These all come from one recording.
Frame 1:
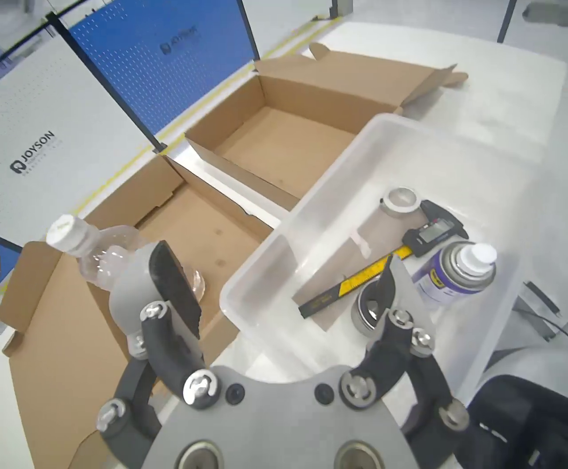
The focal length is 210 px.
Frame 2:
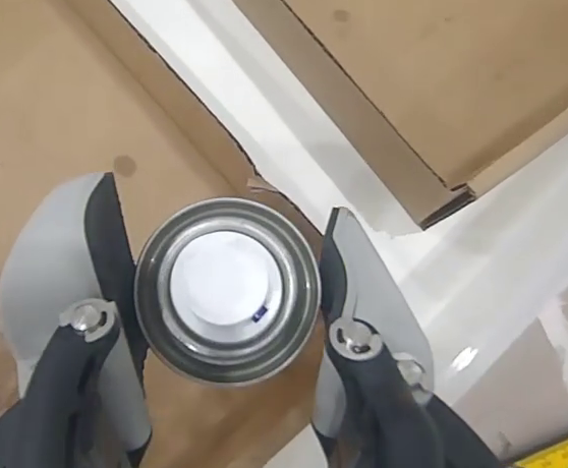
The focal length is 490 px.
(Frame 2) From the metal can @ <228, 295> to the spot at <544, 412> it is 7.4 inches.
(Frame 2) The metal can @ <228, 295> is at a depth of 4.5 inches.
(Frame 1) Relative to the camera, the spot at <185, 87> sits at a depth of 77.3 inches.
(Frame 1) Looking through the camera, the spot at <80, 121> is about 61.3 inches away.
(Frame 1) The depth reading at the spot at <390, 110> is 12.4 inches.
